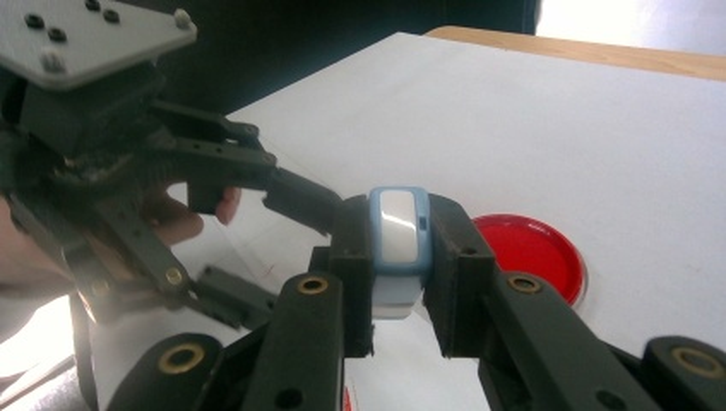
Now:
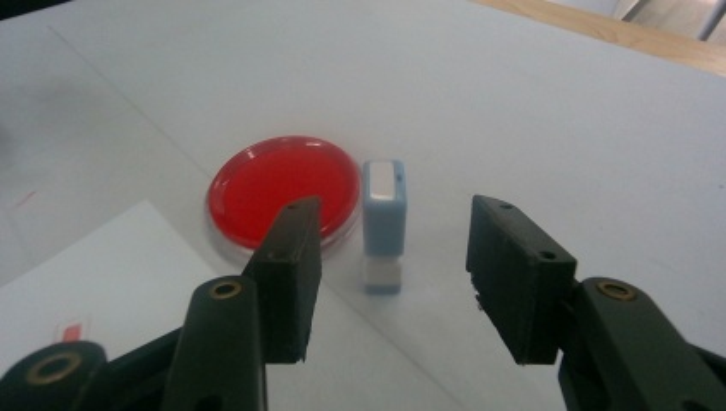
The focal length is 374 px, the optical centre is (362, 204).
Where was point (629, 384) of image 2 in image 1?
on the gripper
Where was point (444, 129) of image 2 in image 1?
[639, 200]
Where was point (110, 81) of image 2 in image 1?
[305, 167]
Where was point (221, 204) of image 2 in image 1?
hidden
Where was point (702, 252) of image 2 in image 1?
out of view
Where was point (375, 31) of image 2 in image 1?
[531, 106]
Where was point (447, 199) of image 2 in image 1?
[670, 274]
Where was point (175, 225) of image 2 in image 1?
hidden
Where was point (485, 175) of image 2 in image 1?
[706, 248]
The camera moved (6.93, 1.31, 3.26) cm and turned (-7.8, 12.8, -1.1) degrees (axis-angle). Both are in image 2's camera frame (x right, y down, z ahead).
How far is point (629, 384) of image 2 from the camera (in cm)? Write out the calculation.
In image 1: it moves with the camera, so can't triangulate
Depth by eye ~ 5.0 cm
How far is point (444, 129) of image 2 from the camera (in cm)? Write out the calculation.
In image 1: (639, 200)
Lens distortion: small
Without the rotation = (639, 200) rotated by (7.8, -12.8, 1.1) degrees = (529, 156)
Parallax in x = 529 - 444 = 85 px
Pixels from centre = 529 - 362 = 167 px
Depth = (focal length * move right - pixels from centre * move ahead) / parallax = (374 * 6.93 - 167 * 3.26) / 85 = (2591.82 - 544.42) / 85 = 2047.4 / 85 = 24.1 cm
